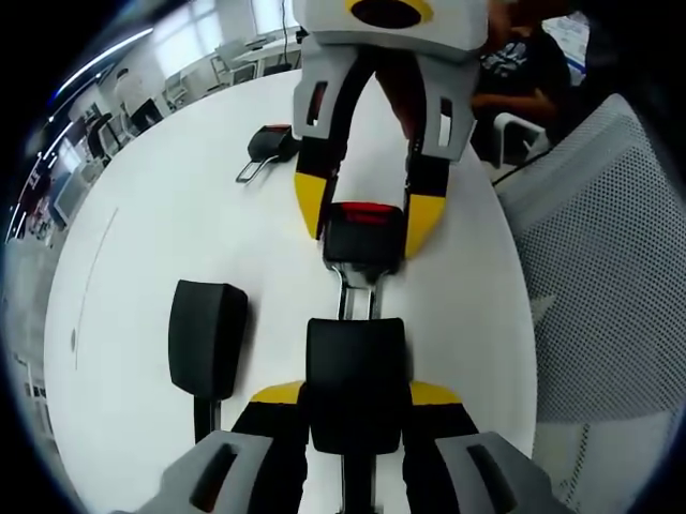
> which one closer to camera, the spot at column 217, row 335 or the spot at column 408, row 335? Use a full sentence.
In the depth comparison of the spot at column 217, row 335 and the spot at column 408, row 335, the closer one is the spot at column 217, row 335.
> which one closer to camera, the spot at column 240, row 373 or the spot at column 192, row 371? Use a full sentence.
In the depth comparison of the spot at column 240, row 373 and the spot at column 192, row 371, the closer one is the spot at column 192, row 371.
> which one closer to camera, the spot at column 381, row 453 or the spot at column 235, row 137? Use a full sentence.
In the depth comparison of the spot at column 381, row 453 and the spot at column 235, row 137, the closer one is the spot at column 381, row 453.
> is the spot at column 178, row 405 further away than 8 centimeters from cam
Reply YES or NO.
YES.
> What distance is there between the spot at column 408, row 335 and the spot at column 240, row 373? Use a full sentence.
The actual distance between the spot at column 408, row 335 and the spot at column 240, row 373 is close to 11.1 centimeters.
